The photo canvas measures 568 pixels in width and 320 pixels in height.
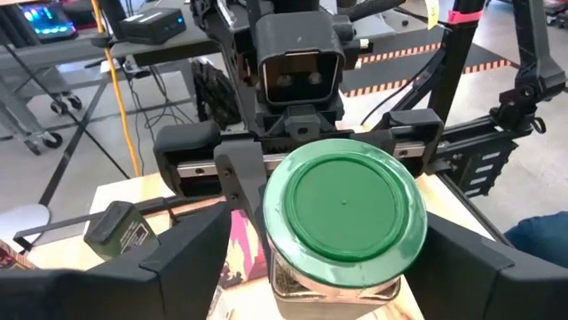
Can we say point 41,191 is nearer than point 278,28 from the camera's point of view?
No

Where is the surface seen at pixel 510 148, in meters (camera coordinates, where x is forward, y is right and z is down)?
(0.683, 0.539, -0.034)

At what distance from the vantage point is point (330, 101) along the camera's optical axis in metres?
0.191

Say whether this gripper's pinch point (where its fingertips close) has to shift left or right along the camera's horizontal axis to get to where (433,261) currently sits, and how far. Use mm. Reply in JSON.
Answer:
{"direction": "right", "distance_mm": 31}

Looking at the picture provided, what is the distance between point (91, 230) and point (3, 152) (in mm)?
2728

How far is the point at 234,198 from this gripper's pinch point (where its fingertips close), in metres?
0.090

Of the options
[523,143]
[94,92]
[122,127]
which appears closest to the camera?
[523,143]

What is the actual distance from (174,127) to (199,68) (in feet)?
6.532

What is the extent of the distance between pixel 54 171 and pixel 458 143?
2419 mm

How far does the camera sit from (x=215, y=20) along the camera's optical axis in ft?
1.508

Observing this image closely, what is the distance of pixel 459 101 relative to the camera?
2.146 metres

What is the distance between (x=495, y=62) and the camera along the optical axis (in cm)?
251.2

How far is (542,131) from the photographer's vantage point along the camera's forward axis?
663mm

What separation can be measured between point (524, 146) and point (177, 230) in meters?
2.256

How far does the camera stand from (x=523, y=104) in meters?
0.635

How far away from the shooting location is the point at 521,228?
0.784 m

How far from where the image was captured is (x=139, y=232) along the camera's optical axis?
359 millimetres

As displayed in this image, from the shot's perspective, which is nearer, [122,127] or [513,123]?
[513,123]

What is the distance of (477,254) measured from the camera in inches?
2.53

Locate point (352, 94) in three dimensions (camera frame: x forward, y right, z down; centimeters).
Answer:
(230.1, 53.1, -54.5)

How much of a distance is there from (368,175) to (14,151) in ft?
9.839

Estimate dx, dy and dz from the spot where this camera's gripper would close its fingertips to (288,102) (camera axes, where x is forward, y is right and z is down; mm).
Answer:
(77, -8, -58)

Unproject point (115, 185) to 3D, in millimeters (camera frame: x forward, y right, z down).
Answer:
(700, -418, 55)

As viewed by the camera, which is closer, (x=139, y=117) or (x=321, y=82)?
(x=321, y=82)

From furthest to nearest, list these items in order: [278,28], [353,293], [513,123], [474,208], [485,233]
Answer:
[513,123], [474,208], [485,233], [278,28], [353,293]

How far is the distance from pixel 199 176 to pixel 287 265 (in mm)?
140

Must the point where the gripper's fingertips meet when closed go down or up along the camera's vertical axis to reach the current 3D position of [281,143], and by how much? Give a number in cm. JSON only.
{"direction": "up", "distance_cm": 3.2}
